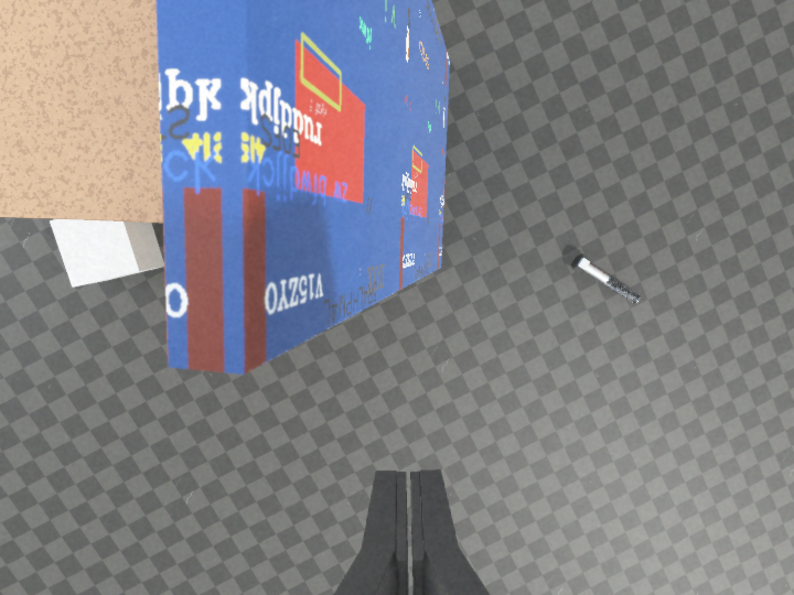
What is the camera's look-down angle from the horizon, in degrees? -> 81 degrees.
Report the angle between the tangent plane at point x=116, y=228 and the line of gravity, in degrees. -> 90 degrees.
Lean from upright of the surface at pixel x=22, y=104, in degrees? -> 90 degrees.
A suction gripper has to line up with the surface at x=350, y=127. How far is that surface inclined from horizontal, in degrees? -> 74 degrees.
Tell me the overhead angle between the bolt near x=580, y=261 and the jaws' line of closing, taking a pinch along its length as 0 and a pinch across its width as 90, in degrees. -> 33 degrees.
